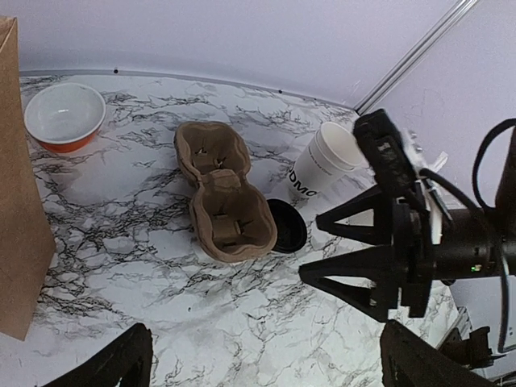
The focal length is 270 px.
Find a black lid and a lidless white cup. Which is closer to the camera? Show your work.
Black lid: at (291, 226), depth ≈ 43.6 cm
Lidless white cup: at (332, 155), depth ≈ 38.7 cm
Compare the depths: 38.7 < 43.6
Closer to the camera: lidless white cup
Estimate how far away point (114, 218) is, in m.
0.309
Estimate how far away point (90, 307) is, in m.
0.244
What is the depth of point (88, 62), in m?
0.407
